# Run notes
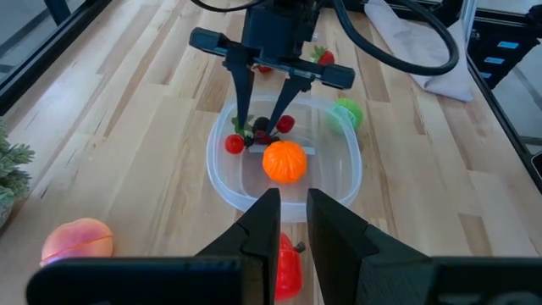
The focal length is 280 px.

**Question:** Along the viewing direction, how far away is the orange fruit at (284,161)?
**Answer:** 31.2 centimetres

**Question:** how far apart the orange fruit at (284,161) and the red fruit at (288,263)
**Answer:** 11.1 centimetres

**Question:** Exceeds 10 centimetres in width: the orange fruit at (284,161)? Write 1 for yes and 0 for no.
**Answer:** 0

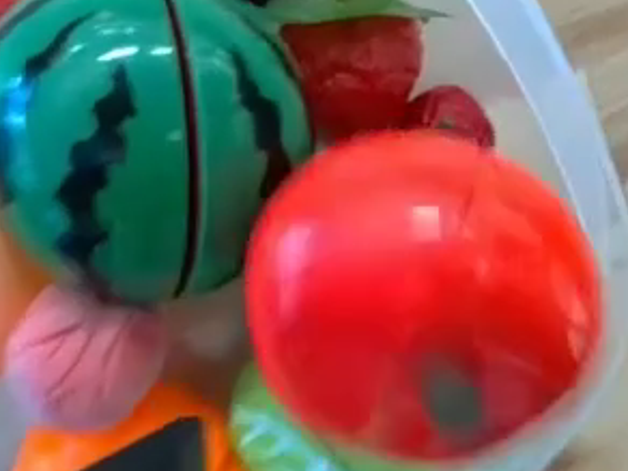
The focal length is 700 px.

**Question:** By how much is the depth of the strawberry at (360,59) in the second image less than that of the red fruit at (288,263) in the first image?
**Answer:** 12.0 centimetres

